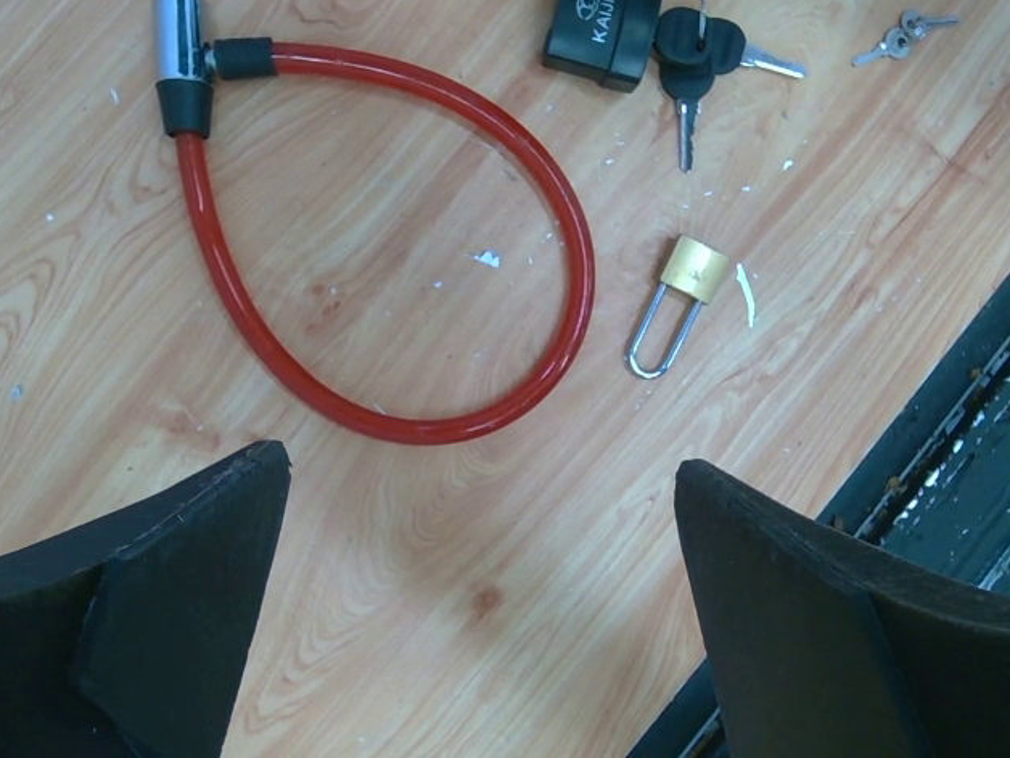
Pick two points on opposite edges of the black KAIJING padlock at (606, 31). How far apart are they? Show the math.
True span: about 4.6 cm
Opposite edges: (554, 20), (651, 41)
Apparent span = sqrt((651 - 554)^2 + (41 - 20)^2) = 99 px
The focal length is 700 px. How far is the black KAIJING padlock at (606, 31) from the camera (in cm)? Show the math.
Distance from the camera = focal length * true span / apparent span = 700 * 4.6 / 99 = 32.5 cm
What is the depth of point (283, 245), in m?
0.335
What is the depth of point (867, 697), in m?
0.074
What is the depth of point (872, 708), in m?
0.073
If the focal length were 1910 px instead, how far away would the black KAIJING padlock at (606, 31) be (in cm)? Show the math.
Distance from the camera = focal length * true span / apparent span = 1910 * 4.6 / 99 = 88.7 cm
